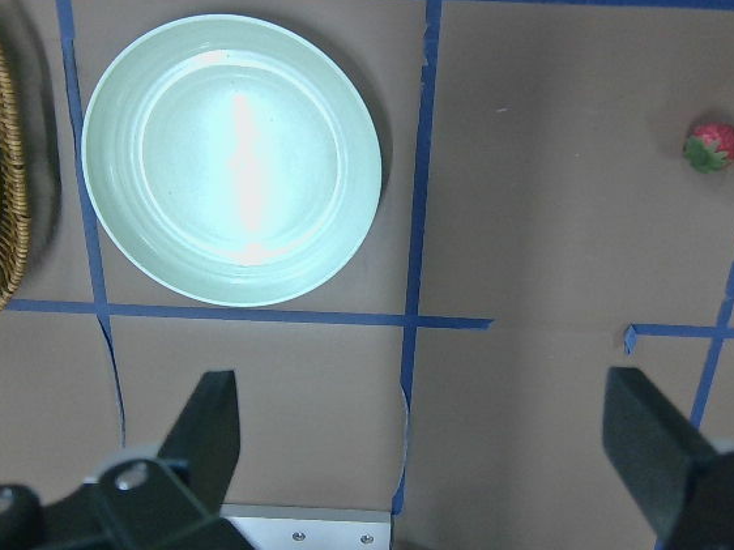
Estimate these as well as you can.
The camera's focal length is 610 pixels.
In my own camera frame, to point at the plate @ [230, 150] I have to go up.
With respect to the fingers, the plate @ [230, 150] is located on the left.
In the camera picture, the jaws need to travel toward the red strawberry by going up.
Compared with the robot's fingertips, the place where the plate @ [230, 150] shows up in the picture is higher.
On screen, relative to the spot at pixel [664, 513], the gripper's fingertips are higher.
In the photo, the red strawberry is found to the right of the gripper.
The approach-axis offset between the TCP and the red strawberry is 10 in.
